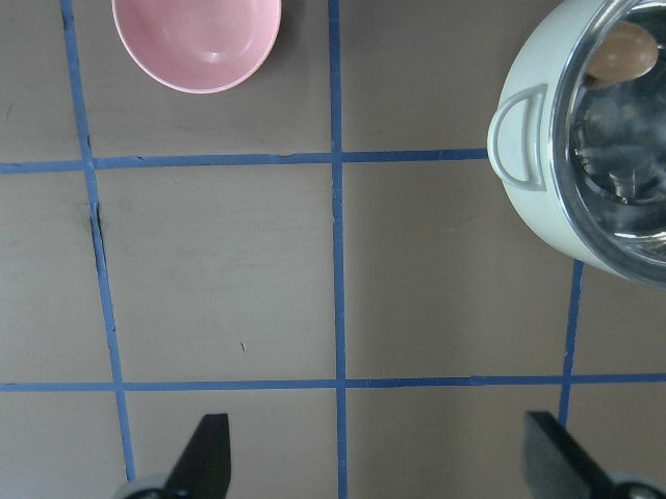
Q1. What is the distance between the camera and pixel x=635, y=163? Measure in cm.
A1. Roughly 42.6cm from the viewpoint.

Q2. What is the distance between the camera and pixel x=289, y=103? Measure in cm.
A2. Roughly 44.8cm from the viewpoint.

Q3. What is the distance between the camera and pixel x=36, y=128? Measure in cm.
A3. Roughly 45.6cm from the viewpoint.

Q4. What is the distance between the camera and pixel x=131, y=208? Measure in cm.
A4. Roughly 47.3cm from the viewpoint.

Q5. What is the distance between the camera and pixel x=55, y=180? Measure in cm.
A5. Roughly 46.8cm from the viewpoint.

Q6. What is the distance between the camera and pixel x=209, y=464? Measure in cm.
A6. Roughly 12.5cm from the viewpoint.

